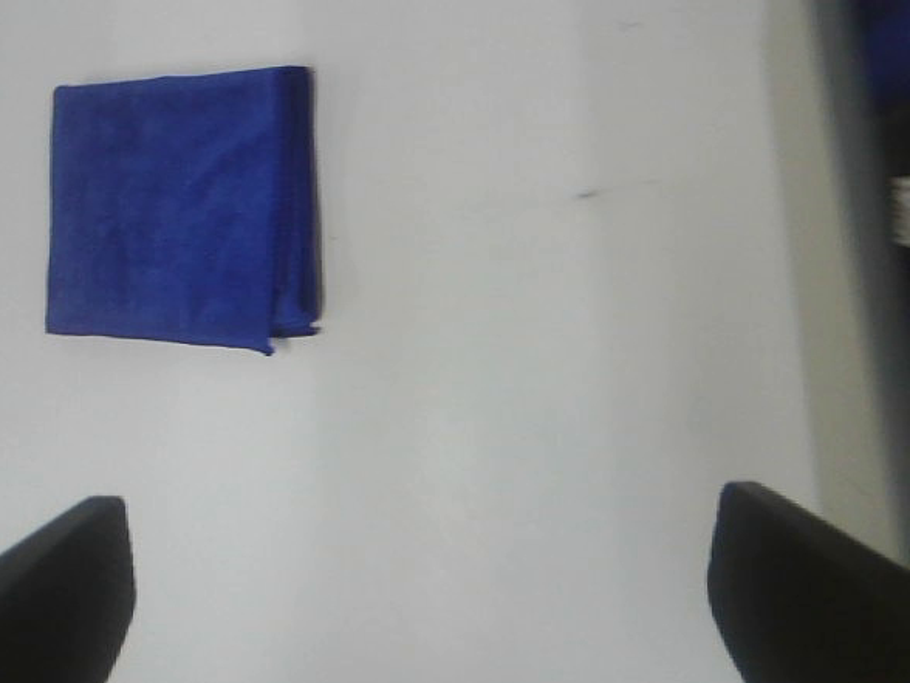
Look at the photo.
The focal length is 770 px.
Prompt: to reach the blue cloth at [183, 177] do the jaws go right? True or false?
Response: False.

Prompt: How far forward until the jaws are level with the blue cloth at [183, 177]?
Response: 360 mm.

